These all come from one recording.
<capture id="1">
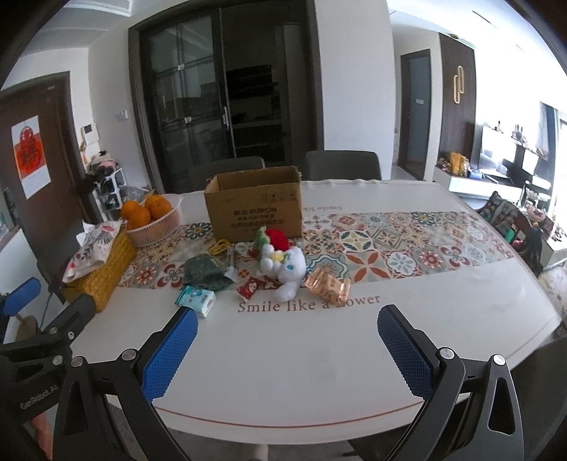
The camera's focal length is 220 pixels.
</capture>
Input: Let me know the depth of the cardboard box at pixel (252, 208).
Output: 0.51 m
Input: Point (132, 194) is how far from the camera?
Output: 1.58 m
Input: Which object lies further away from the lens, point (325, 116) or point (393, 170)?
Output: Point (393, 170)
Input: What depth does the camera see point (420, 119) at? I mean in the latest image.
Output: 2.66 m
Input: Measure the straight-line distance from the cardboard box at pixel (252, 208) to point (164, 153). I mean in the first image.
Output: 1.70 m
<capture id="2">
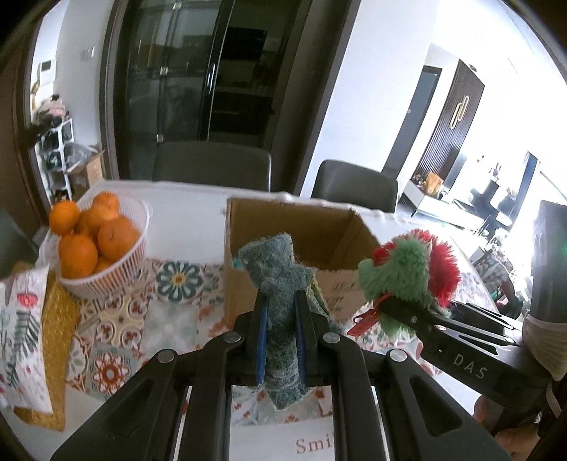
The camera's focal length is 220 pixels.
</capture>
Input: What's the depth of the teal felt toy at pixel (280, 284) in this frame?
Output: 0.12 m
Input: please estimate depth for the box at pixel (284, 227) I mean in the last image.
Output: 0.38 m
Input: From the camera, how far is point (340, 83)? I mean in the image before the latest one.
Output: 1.24 m
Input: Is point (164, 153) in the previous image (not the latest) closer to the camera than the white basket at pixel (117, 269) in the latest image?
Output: No
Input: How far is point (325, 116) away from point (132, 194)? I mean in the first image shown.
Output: 1.76 m
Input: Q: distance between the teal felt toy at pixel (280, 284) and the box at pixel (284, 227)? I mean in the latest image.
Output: 0.27 m
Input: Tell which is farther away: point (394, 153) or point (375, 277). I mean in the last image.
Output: Point (394, 153)
